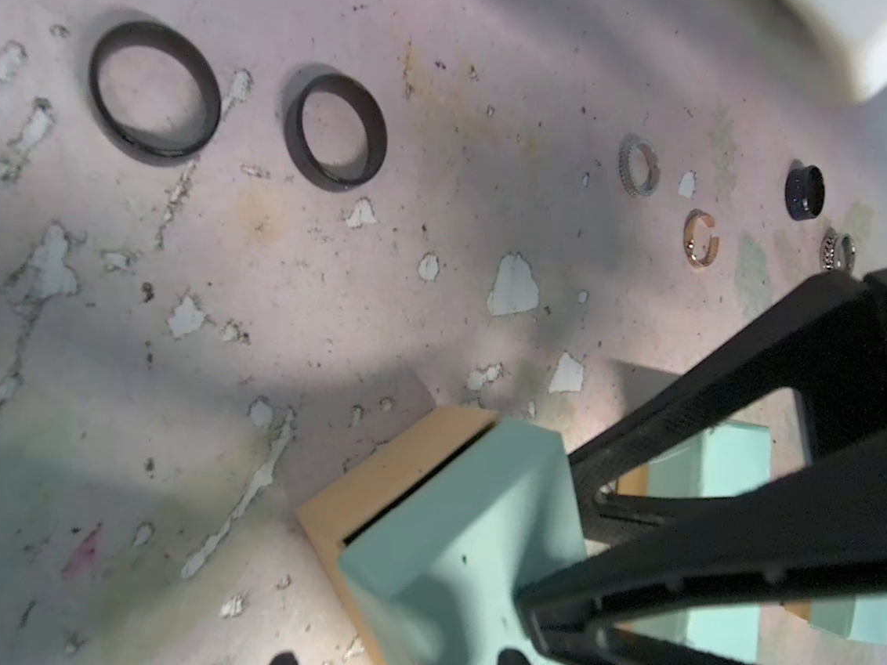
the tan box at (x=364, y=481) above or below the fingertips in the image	above
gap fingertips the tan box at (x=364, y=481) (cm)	3.8
